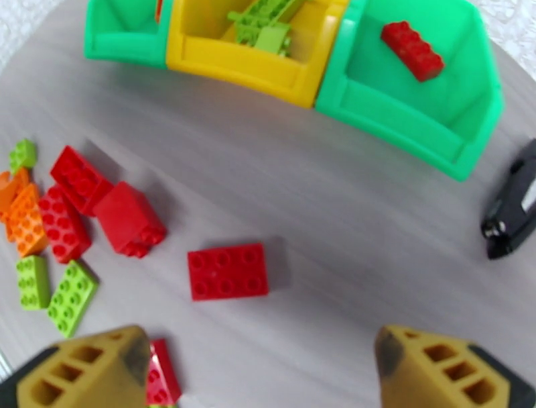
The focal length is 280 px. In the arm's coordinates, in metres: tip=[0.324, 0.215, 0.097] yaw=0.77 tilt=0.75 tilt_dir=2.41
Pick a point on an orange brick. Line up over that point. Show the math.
Orange brick: pixel (30, 220)
Spot straight below the gripper: (278, 316)
Error right in the image: about -0.222 m
Error up in the image: about 0.061 m
Image right, in the arm's axes = (cos(yaw), sin(yaw)) = (cos(0.77), sin(0.77)) = (0.718, 0.696)
Image up, in the arm's axes = (-sin(yaw), cos(yaw)) = (-0.696, 0.718)
Move = error right * image right + error up * image up = -0.222 * (0.718, 0.696) + 0.061 * (-0.696, 0.718) = (-0.202, -0.111) m
Target = tip + move = (0.324, 0.215) + (-0.202, -0.111) = (0.122, 0.104) m
Distance to move = sqrt((-0.202)^2 + (-0.111)^2) = 0.230 m
Already lined up (within 0.02 m)? 0.230 >= 0.02, so no
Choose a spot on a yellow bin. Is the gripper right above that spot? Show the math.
Yellow bin: pixel (202, 45)
Spot straight below the gripper: (278, 316)
Error right in the image: about -0.050 m
Error up in the image: about 0.181 m
Image right, in the arm's axes = (cos(yaw), sin(yaw)) = (cos(0.77), sin(0.77)) = (0.718, 0.696)
Image up, in the arm's axes = (-sin(yaw), cos(yaw)) = (-0.696, 0.718)
Move = error right * image right + error up * image up = -0.050 * (0.718, 0.696) + 0.181 * (-0.696, 0.718) = (-0.162, 0.095) m
Target = tip + move = (0.324, 0.215) + (-0.162, 0.095) = (0.162, 0.310) m
Distance to move = sqrt((-0.162)^2 + 0.095^2) = 0.188 m
Lined up (within 0.02 m)? 0.188 >= 0.02, so no
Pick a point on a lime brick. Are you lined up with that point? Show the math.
Lime brick: pixel (73, 295)
Spot straight below the gripper: (278, 316)
Error right in the image: about -0.160 m
Error up in the image: about 0.002 m
Image right, in the arm's axes = (cos(yaw), sin(yaw)) = (cos(0.77), sin(0.77)) = (0.718, 0.696)
Image up, in the arm's axes = (-sin(yaw), cos(yaw)) = (-0.696, 0.718)
Move = error right * image right + error up * image up = -0.160 * (0.718, 0.696) + 0.002 * (-0.696, 0.718) = (-0.116, -0.110) m
Target = tip + move = (0.324, 0.215) + (-0.116, -0.110) = (0.208, 0.105) m
Distance to move = sqrt((-0.116)^2 + (-0.110)^2) = 0.160 m
Lined up (within 0.02 m)? 0.160 >= 0.02, so no
